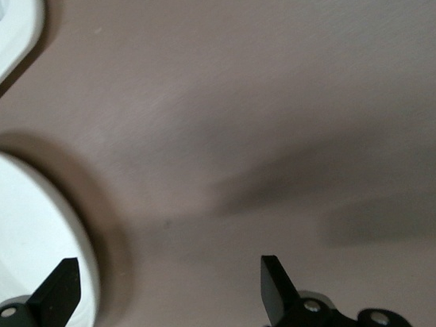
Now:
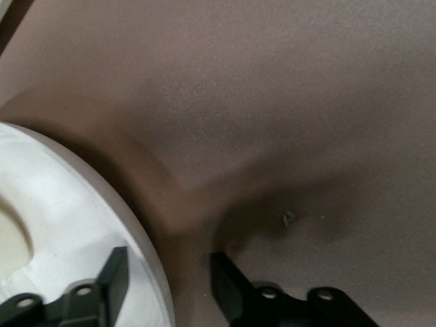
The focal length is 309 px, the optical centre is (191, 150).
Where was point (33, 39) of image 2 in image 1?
[18, 94]
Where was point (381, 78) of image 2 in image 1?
[206, 149]
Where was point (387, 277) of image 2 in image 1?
[219, 261]
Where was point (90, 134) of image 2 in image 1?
[51, 160]
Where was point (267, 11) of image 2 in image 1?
[151, 105]
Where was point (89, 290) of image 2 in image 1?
on the gripper
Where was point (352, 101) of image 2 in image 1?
[194, 159]
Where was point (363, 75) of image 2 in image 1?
[197, 146]
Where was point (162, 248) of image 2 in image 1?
[95, 240]
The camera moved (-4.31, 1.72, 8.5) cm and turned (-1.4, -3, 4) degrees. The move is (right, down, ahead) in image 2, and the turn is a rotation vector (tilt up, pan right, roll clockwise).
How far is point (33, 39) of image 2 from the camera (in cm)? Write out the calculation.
In image 1: (18, 94)
Lens distortion: small
With the camera's turn undone = (18, 94) rotated by (1.4, 3, -4) degrees = (34, 99)
Shift in y = 99 − 39 = 60 px
Pixels from centre = 99 − 150 = -51 px
Depth = (focal length × move down − pixels from centre × move ahead) ÷ shift = (309 × 1.72 − (-51) × 8.5) ÷ 60 = (531.48 − (-433.5)) ÷ 60 = 964.98 ÷ 60 = 16.1 cm
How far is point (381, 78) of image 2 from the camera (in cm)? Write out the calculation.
In image 1: (206, 149)
Lens distortion: small
With the camera's turn undone = (206, 149) rotated by (1.4, 3, -4) degrees = (222, 140)
Shift in x = 222 − 381 = -159 px
Pixels from centre = 222 − 191 = 31 px
Depth = (focal length × move right − pixels from centre × move ahead) ÷ shift = (309 × (-4.31) − 31 × 8.5) ÷ (-159) = (-1331.79 − 263.5) ÷ (-159) = -1595.29 ÷ (-159) = 10.0 cm
